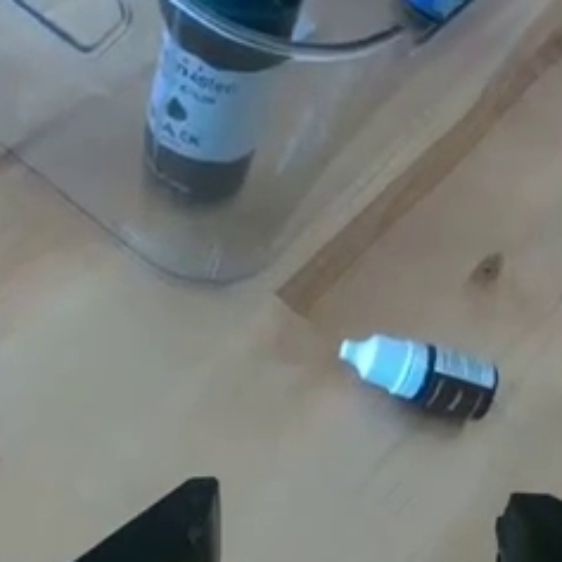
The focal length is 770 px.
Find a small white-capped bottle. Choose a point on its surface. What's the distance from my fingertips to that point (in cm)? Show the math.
Where the fingertips would meet: at (369, 516), depth ~ 11.0 cm
Small white-capped bottle: at (423, 375), depth ~ 23.4 cm
Ahead = object depth - fingertip depth = 23.4 - 11.0 = 12.4 cm
Right of the fingertips ~ 2.8 cm
Down from the fingertips ~ -2.1 cm
Distance = sqrt(ahead**2 + right**2 + down**2) = sqrt(12.4**2 + 2.8**2 + (-2.1)**2) = 12.9 cm
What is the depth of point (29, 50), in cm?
26.6
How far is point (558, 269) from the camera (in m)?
0.29
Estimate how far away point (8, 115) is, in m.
0.25
